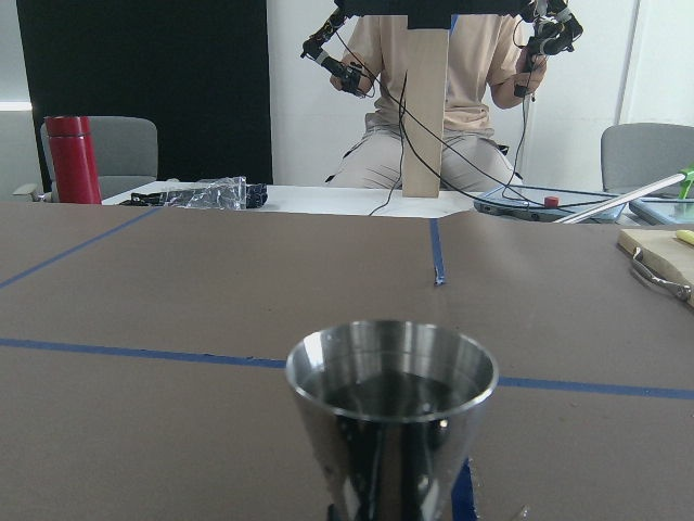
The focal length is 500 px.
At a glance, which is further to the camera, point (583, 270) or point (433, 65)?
point (433, 65)

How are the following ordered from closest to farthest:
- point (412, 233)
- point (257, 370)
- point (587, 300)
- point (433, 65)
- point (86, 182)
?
1. point (257, 370)
2. point (587, 300)
3. point (412, 233)
4. point (86, 182)
5. point (433, 65)

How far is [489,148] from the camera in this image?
157.3 cm

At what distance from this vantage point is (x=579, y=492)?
23.6cm

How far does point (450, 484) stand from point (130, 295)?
352mm

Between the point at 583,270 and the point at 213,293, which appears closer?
the point at 213,293

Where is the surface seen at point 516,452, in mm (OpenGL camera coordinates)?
(88, -98, -261)

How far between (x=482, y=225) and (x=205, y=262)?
353 millimetres

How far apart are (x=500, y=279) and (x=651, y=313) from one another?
12.8 centimetres

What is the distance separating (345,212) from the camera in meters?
1.151

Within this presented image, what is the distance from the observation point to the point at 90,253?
0.550 metres

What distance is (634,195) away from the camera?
3.448 feet

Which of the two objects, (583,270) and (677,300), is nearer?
(677,300)

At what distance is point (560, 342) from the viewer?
0.371m

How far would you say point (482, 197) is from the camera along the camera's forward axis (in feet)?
3.818

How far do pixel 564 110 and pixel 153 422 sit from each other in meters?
2.569

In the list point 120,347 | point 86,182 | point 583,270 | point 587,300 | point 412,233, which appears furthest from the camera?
point 86,182

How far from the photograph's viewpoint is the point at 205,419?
0.935 feet

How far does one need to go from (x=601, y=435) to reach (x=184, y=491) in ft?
0.714

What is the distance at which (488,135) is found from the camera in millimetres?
1686

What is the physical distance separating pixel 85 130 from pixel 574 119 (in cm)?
227.0

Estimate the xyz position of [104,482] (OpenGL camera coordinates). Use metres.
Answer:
(-0.116, -0.105, -0.240)

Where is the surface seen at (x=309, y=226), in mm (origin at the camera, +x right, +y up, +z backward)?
(-49, 48, -655)
